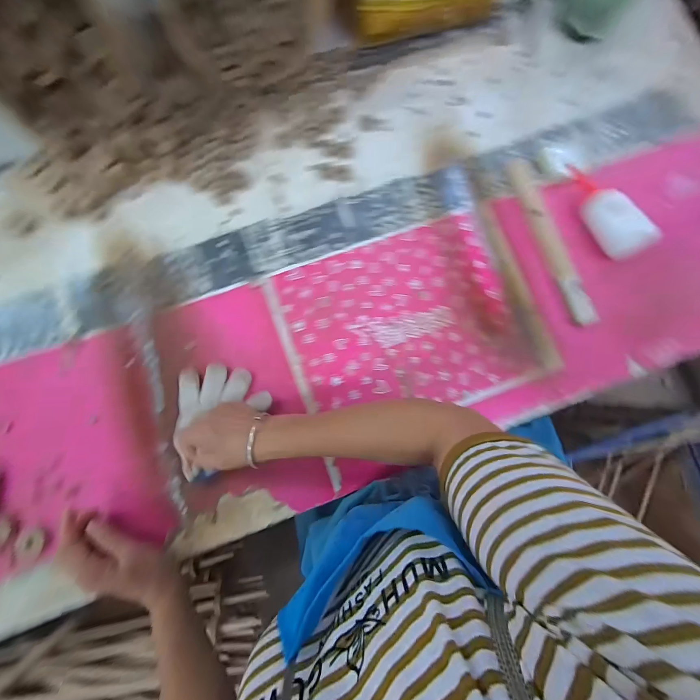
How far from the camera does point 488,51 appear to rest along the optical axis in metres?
0.54

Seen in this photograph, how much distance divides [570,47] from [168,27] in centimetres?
68.3

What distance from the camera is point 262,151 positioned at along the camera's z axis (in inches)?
19.79

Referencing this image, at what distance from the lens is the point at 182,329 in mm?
454

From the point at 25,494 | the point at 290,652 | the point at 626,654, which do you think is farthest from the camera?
the point at 25,494

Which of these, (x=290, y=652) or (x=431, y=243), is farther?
(x=431, y=243)

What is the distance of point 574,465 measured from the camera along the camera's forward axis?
996mm

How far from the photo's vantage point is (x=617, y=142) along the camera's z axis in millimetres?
532

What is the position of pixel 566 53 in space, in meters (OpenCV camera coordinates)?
(0.402, -0.549, 0.557)

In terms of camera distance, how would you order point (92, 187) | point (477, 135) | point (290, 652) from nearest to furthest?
1. point (290, 652)
2. point (92, 187)
3. point (477, 135)

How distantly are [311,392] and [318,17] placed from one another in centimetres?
59.0

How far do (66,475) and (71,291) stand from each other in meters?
0.27

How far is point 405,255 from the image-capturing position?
1.610 ft

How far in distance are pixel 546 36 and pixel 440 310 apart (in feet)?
1.86

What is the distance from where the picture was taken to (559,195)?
52.8 centimetres

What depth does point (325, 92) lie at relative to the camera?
1.719 ft

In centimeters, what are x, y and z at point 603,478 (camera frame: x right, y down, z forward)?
(80.2, 40.7, 95.2)

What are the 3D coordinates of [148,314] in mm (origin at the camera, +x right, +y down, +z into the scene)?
(-307, -54, 458)

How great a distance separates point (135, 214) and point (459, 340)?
21.47 inches

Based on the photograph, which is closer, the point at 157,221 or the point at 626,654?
the point at 626,654

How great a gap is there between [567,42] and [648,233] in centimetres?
41.6

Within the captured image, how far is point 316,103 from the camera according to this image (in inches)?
20.60
